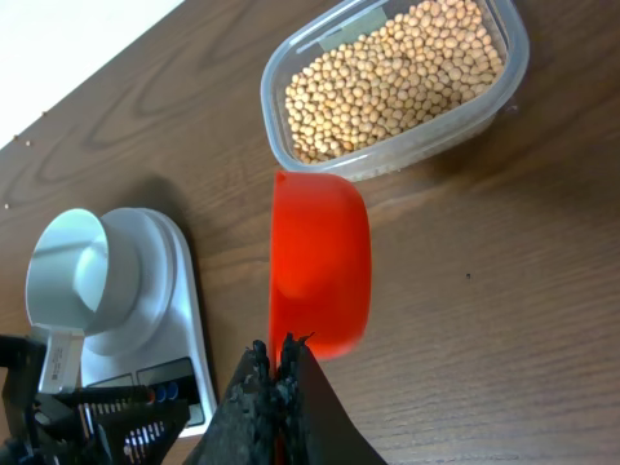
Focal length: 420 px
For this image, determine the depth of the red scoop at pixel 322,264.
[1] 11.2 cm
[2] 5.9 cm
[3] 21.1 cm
[1]
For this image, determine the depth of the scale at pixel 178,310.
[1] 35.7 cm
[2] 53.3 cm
[1]
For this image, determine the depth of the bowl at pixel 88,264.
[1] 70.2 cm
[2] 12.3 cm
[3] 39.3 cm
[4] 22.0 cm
[3]
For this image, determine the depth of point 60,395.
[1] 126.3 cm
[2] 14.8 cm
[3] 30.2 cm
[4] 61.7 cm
[3]
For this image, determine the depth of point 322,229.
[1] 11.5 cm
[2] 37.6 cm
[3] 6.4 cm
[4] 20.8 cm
[1]
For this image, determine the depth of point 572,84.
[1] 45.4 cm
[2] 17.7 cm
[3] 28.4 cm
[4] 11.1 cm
[3]
